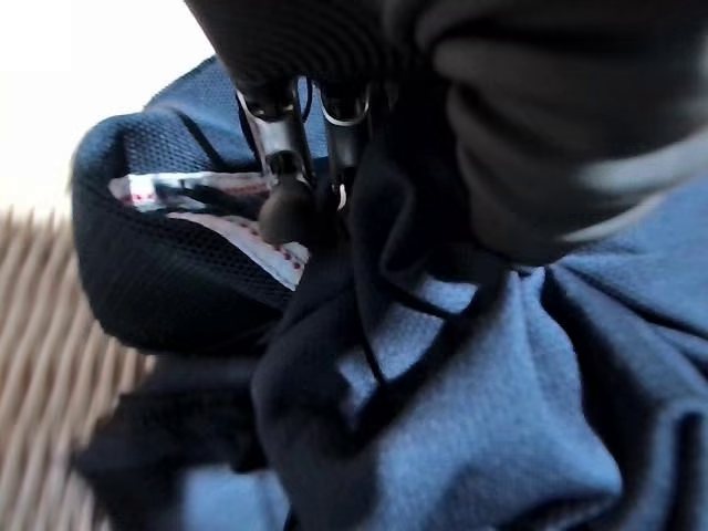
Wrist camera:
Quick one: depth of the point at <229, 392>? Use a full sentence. From the viewpoint of this photo, the point at <229, 392> is 109 mm away.
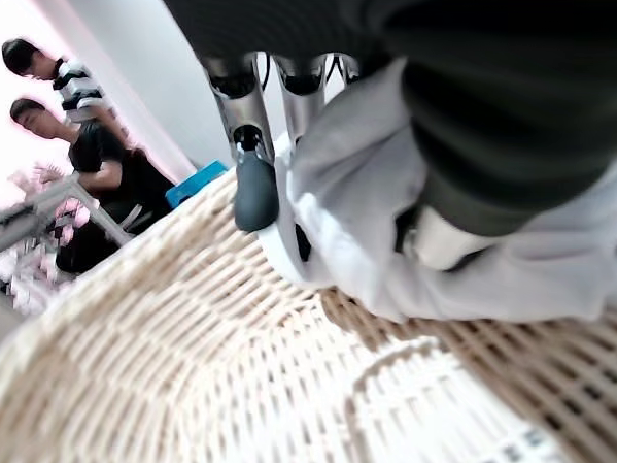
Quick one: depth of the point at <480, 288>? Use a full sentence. From the viewpoint of this photo, the point at <480, 288> is 104 mm away.
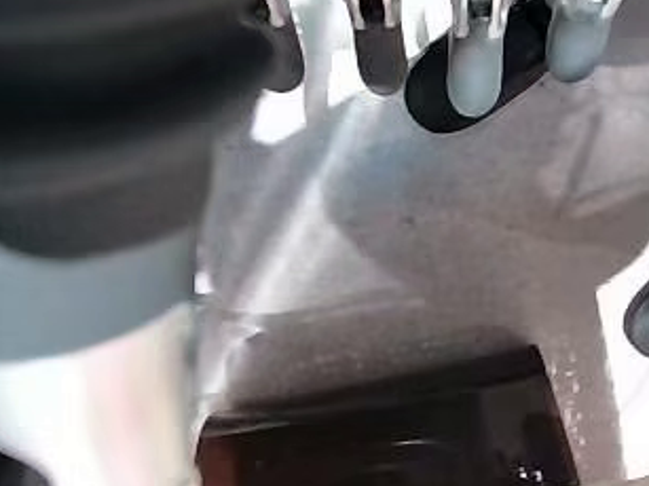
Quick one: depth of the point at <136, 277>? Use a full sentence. From the viewpoint of this photo, the point at <136, 277> is 65 mm away.
